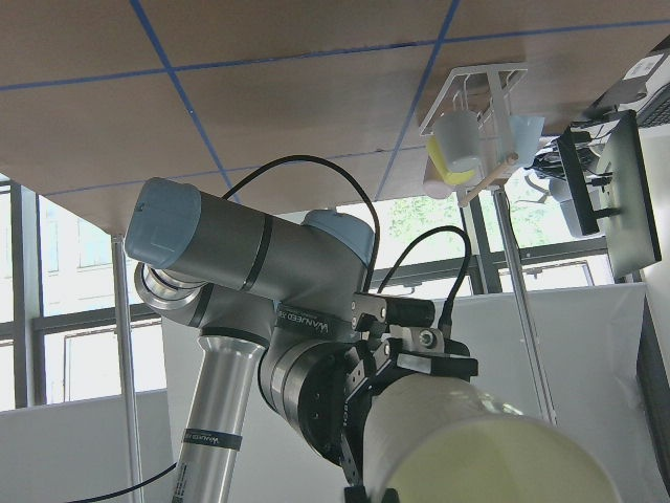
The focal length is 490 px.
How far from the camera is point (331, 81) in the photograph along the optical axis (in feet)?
2.56

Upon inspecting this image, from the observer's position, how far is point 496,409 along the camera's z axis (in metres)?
0.20

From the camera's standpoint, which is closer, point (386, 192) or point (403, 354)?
point (403, 354)

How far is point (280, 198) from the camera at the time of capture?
4.354 ft

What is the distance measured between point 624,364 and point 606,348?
13.6 centimetres

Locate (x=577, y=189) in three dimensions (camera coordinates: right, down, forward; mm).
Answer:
(623, -168, 1255)

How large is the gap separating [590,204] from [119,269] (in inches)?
51.06

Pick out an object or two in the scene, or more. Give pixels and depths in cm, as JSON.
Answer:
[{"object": "cup", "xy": [470, 440], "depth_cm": 22.2}]

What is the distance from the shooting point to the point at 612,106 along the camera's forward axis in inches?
45.31

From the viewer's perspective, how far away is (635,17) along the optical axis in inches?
28.77

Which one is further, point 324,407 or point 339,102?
point 339,102

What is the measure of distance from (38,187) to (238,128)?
461 millimetres

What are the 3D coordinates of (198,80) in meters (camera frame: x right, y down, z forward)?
(-0.204, -0.259, 0.725)

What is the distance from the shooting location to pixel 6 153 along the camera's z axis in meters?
0.85

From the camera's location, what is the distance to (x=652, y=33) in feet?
2.56

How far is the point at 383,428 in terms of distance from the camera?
0.21 m

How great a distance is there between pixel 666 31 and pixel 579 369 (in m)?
2.35

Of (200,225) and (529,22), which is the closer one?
(200,225)
